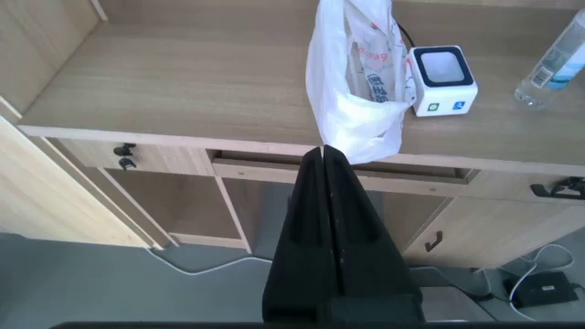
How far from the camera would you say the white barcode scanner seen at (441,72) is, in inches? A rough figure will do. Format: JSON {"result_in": 21}
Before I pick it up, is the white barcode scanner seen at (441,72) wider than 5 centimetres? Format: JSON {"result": true}
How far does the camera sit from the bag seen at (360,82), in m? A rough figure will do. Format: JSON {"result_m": 0.58}
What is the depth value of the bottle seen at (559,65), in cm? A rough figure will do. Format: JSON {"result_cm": 49}
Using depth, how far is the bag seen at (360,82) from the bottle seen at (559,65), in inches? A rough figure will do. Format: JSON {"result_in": 13}
